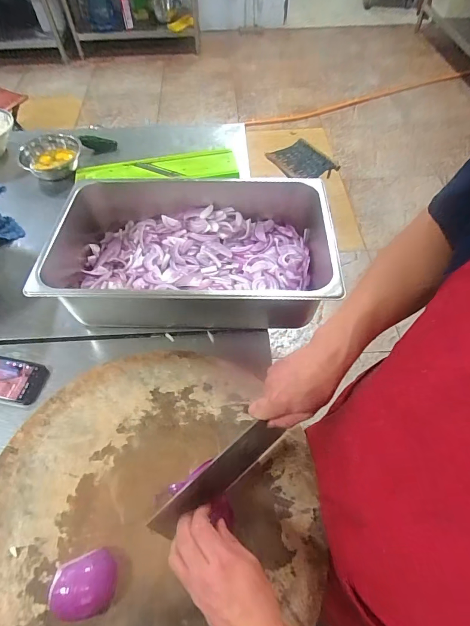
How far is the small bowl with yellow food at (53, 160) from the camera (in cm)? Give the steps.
Endpoints: (18, 156), (79, 156)
Actual span ≈ 17.6 cm
Apparent span = 79 - 18 = 61 px
Focal length ≈ 360 px
Distance = focal length · actual span / apparent span = 360 · 17.6 / 61 = 103.9 cm
